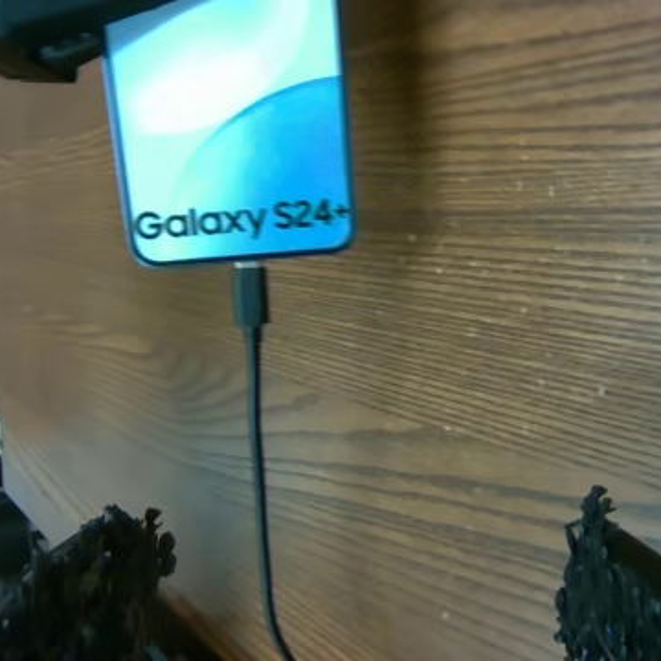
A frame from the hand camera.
(1) Along the direction of approach, how far does the phone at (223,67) lie ahead of the tips in inches?
Solution: About 5.3 in along the axis.
(2) In the wrist-mounted camera's picture, how far above or below the tool's aim does the phone appear in inches?
Solution: 2.7 in up in the wrist view.
(3) Relative to my fingertips, how far to the side is the phone in inches?
Solution: I'd say 1.9 in to the left.
